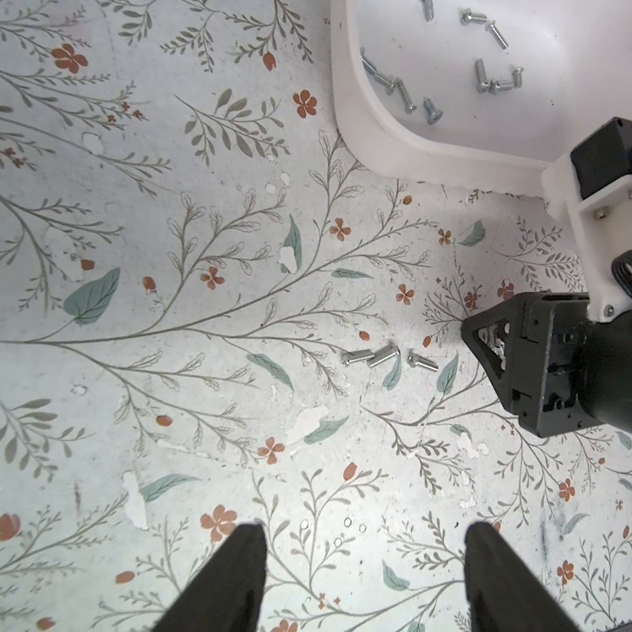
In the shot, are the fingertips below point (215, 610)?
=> no
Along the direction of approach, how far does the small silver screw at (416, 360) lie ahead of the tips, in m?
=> 0.167 m
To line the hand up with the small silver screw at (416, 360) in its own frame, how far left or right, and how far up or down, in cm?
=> 3.2 cm right and 5.0 cm down
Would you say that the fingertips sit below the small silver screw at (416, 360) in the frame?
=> yes
